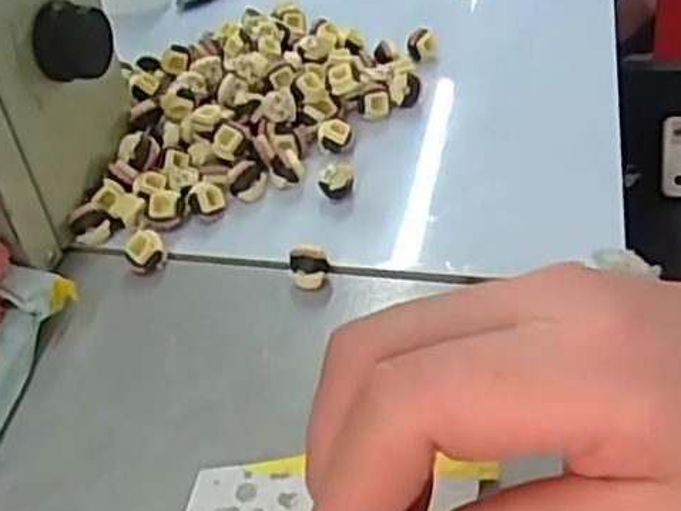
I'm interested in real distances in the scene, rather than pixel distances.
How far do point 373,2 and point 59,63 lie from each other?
241mm

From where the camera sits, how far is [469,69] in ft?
1.50

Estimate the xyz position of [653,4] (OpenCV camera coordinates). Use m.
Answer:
(0.555, -0.445, 1.531)

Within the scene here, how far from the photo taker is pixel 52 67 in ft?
1.11

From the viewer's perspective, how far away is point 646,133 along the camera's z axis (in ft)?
2.77

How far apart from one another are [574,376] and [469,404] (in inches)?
0.80

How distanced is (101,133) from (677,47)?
1.52 meters

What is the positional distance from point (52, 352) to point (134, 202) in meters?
0.07

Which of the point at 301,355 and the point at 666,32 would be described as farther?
the point at 666,32

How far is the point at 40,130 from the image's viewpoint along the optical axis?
343 mm

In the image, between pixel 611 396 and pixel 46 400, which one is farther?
pixel 46 400

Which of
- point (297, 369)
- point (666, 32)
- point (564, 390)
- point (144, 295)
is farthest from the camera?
point (666, 32)

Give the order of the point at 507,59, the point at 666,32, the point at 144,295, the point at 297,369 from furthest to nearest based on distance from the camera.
the point at 666,32 > the point at 507,59 > the point at 144,295 > the point at 297,369

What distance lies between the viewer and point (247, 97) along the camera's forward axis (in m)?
0.40

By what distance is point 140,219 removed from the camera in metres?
0.37

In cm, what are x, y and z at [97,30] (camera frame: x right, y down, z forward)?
(-9.6, -8.9, 34.3)

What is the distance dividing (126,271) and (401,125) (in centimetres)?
14.9

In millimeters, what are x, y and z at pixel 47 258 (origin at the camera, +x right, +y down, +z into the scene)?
(-120, 1, 359)

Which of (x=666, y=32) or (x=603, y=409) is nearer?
(x=603, y=409)

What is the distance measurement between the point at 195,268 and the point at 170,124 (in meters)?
0.08

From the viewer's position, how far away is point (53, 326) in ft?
1.11

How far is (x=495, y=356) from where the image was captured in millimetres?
164

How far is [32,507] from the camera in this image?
0.930ft
